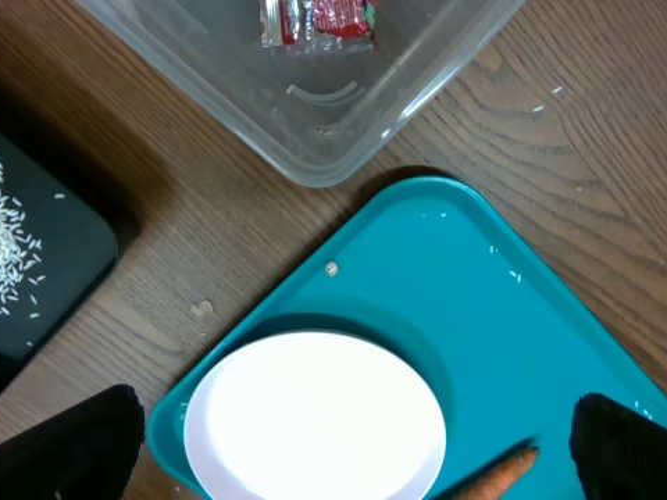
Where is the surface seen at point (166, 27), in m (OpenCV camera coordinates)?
(-0.093, -0.125, 0.256)

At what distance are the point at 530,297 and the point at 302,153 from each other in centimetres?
18.2

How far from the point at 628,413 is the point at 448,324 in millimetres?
238

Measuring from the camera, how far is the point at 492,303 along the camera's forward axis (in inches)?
12.08

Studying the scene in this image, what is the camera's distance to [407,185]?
27.6 centimetres

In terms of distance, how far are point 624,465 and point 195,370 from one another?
0.29 metres

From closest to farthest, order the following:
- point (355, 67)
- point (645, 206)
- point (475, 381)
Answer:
point (355, 67) < point (645, 206) < point (475, 381)

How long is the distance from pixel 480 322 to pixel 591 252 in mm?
89

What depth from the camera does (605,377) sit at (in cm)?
32.4

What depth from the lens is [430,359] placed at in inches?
12.66

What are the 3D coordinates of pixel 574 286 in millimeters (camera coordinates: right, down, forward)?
(168, 26, 304)

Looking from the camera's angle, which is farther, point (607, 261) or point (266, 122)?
point (607, 261)

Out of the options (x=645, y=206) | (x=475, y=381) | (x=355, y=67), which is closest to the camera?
(x=355, y=67)

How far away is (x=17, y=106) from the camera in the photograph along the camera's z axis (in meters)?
0.28

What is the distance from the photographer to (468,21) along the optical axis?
0.25 m

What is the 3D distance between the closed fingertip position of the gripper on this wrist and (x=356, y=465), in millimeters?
282

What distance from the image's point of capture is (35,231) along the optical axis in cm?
29.7

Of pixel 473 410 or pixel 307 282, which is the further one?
pixel 473 410

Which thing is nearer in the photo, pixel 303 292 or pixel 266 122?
pixel 266 122

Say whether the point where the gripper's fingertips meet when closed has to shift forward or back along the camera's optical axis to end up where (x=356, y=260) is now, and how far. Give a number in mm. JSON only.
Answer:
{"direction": "forward", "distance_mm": 204}

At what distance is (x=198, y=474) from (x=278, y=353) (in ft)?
0.37

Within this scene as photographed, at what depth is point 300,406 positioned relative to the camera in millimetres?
329

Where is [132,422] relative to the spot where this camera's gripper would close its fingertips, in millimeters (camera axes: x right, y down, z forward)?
(-46, 2, 0)

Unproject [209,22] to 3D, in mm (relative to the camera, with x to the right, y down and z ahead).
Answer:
(-69, -127, 255)

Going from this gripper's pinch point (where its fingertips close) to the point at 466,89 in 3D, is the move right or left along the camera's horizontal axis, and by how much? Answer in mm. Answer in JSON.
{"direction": "right", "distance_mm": 75}

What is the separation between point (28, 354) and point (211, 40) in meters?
0.25

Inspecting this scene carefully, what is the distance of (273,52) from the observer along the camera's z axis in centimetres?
25.7
